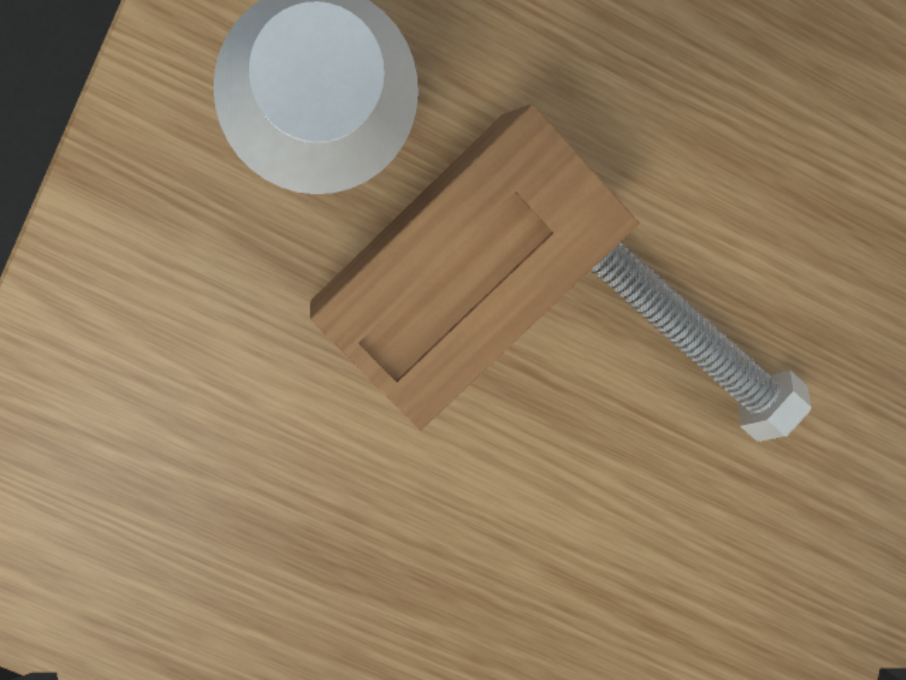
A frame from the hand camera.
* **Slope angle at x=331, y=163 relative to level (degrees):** 64 deg
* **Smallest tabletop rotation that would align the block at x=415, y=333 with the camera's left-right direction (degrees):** 43 deg
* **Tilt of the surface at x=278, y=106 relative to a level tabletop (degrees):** 0 deg
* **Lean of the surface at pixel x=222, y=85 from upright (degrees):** 26 deg
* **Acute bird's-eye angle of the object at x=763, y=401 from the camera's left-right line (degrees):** 41 deg
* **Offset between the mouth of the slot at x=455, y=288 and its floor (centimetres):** 0.4 cm
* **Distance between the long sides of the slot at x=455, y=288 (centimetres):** 1.9 cm
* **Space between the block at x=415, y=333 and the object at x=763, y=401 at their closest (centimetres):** 0.6 cm
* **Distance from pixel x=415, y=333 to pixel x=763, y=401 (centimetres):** 14.4 cm
